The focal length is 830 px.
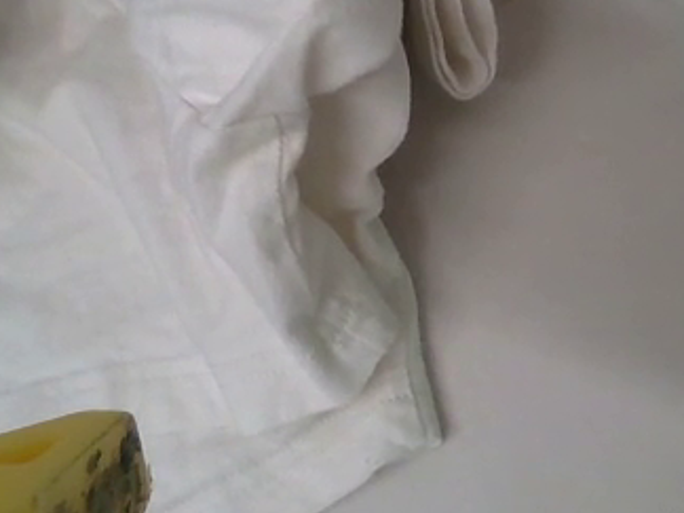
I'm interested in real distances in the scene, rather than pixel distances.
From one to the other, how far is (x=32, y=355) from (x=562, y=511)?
167 mm

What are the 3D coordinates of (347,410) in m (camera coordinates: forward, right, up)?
(0.228, 0.002, -0.040)

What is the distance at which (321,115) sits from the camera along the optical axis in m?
0.19

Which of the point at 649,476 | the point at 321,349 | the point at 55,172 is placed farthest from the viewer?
the point at 55,172

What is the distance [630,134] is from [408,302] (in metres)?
0.08

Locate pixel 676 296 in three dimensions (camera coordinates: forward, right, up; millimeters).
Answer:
(204, 84, -10)

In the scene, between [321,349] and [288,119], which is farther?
[321,349]

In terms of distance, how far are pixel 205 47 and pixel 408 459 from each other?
114 millimetres

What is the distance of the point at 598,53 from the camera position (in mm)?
229

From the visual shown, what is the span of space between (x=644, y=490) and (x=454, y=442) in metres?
0.05

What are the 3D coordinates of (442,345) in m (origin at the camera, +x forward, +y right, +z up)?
(0.224, 0.027, -0.023)

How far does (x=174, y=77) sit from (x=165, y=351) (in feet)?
0.30

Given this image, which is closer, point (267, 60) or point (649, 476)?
point (267, 60)

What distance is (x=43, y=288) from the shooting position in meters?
0.28

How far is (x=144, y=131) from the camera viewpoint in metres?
0.28

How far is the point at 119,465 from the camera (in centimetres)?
9.6

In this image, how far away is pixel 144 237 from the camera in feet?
0.89

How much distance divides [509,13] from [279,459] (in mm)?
144

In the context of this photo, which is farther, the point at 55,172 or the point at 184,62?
the point at 55,172

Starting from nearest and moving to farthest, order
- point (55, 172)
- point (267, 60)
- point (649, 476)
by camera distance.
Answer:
point (267, 60)
point (649, 476)
point (55, 172)

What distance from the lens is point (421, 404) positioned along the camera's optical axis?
0.22 m

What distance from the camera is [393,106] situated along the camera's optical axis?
197 mm

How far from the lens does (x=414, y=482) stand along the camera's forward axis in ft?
0.71
